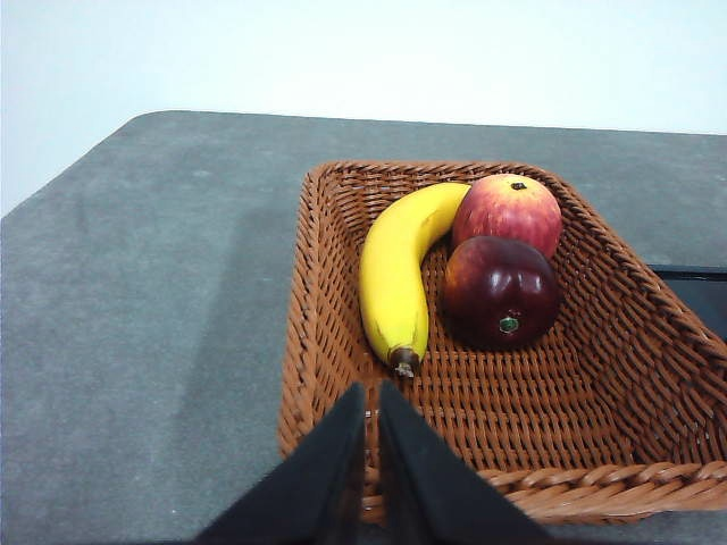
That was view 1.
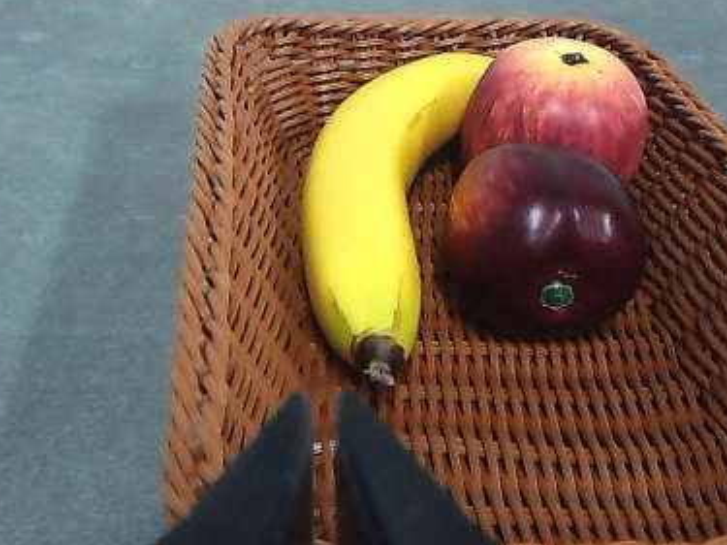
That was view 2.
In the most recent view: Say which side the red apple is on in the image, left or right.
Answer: right
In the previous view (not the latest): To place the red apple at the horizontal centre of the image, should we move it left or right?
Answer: left
